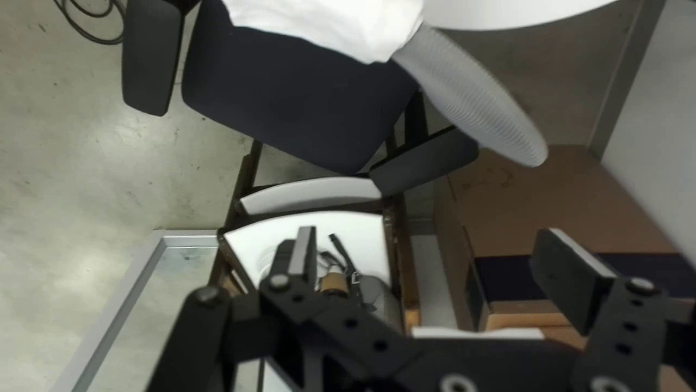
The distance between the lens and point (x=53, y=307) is 2.60 m.
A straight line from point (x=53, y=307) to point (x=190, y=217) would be 1.39 m long.
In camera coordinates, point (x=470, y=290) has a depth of 1.16 m.
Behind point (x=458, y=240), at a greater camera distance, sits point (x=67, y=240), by 0.89 m.
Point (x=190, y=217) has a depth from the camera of 2.02 m.
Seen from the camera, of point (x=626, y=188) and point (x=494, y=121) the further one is point (x=626, y=188).
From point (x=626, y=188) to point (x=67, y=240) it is 2.62 m.
